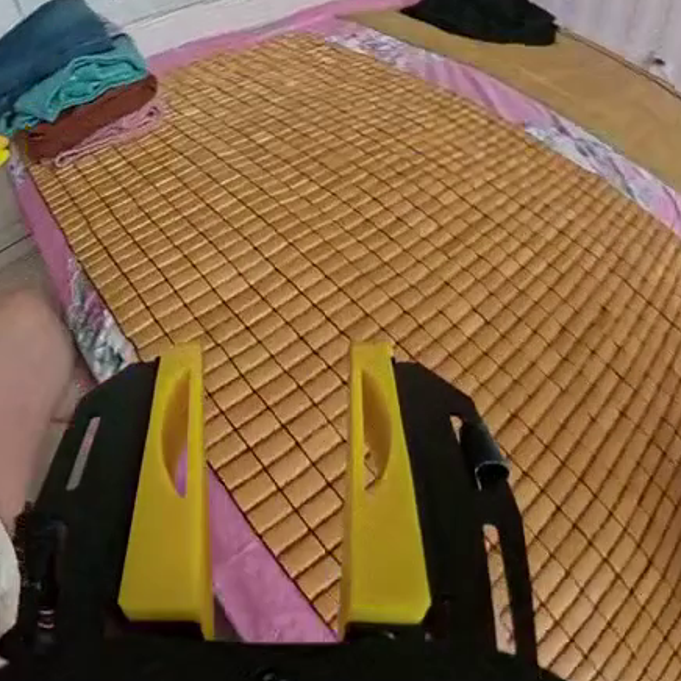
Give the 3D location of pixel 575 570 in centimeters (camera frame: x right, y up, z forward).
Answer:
(17.6, -16.4, 27.2)

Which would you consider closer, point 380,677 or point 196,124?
point 380,677

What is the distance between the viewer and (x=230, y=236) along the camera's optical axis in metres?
0.434

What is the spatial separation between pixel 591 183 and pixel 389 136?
295 millimetres

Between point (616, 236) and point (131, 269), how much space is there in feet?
1.870

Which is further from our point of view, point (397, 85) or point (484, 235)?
point (397, 85)

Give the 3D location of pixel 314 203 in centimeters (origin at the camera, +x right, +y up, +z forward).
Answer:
(-2.6, 15.0, 46.8)

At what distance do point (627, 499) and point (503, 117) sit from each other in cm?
57.8

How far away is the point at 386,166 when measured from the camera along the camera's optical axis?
1.706 ft

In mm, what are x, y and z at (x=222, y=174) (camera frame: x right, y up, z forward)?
(-139, 203, 494)

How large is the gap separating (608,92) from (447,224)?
710mm

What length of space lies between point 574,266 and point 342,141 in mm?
326

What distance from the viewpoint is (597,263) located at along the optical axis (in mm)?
461

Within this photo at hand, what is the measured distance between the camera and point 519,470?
319 mm

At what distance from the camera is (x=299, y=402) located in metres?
0.335

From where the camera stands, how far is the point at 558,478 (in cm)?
31.4

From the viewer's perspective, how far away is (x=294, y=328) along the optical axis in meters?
0.373

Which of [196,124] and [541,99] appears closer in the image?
[196,124]

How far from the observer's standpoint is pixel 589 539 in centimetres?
28.6

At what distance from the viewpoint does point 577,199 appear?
0.526 metres

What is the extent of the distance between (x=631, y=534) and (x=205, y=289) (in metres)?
0.423

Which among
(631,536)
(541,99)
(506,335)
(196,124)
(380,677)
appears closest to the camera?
(380,677)

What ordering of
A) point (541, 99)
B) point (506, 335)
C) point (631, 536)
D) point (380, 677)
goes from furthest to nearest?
point (541, 99), point (506, 335), point (631, 536), point (380, 677)
